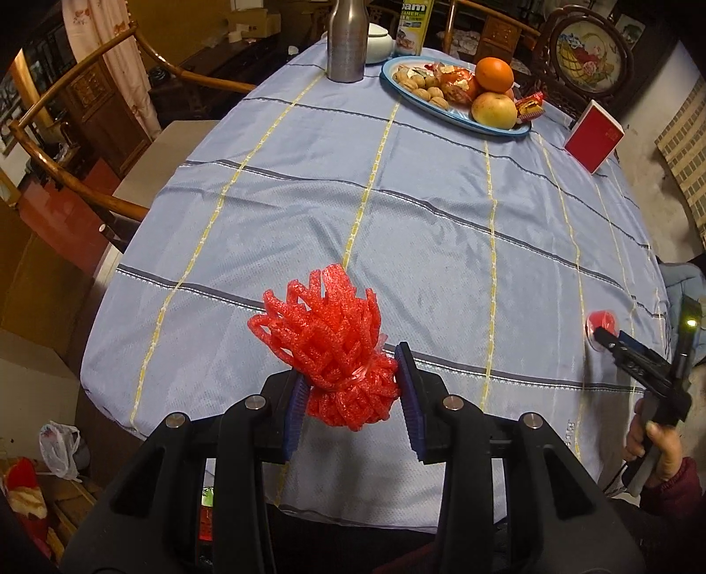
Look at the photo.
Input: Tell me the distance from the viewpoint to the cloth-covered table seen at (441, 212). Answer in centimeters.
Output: I'd estimate 29.0 cm.
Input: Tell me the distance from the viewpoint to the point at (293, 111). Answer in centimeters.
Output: I'd estimate 34.6 cm.
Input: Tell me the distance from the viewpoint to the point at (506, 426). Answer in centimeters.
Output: I'd estimate 6.3 cm.
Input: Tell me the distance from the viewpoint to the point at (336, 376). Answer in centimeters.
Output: I'd estimate 9.5 cm.
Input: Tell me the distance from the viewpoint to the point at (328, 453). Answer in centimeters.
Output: I'd estimate 18.5 cm.
